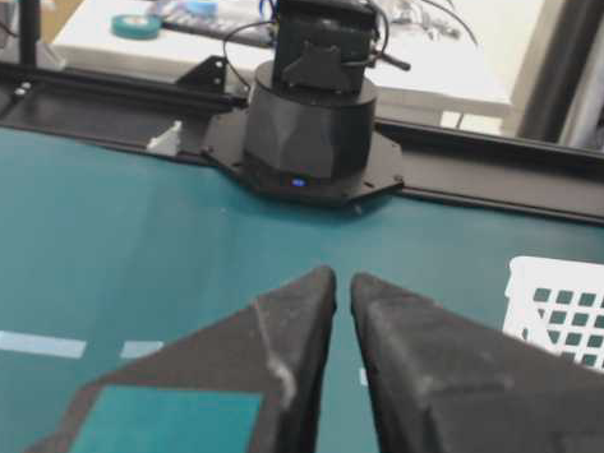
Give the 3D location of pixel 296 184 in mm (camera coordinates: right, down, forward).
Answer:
(-5, -40, 794)

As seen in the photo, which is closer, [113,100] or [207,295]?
[207,295]

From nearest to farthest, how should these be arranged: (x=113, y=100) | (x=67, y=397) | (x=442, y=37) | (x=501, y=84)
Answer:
(x=67, y=397), (x=113, y=100), (x=501, y=84), (x=442, y=37)

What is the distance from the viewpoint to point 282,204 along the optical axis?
0.792m

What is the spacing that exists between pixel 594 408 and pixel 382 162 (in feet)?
2.605

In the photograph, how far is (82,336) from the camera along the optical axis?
58.4 centimetres

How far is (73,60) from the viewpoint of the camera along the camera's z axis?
1.276 metres

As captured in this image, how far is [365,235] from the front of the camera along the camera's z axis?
0.765 meters

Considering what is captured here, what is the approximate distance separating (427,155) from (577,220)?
190 mm

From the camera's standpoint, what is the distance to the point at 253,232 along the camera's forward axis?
739mm

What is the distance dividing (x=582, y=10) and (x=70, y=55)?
1981 mm

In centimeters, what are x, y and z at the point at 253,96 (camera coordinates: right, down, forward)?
(-4.7, -12.8, 82.2)

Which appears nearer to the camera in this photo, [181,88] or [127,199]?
[127,199]

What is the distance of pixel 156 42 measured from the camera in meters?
1.331

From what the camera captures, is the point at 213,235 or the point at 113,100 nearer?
the point at 213,235

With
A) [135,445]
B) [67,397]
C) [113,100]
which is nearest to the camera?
[135,445]

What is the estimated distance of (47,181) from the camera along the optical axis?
29.98 inches

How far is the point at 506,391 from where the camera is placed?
8.7cm

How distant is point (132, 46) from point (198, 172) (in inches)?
21.65

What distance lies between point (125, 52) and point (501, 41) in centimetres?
191.3

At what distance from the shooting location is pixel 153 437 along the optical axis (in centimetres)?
8.0

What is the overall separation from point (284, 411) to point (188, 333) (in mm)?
520

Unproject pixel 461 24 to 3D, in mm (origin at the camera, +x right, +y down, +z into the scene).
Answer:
(335, -423, 1744)
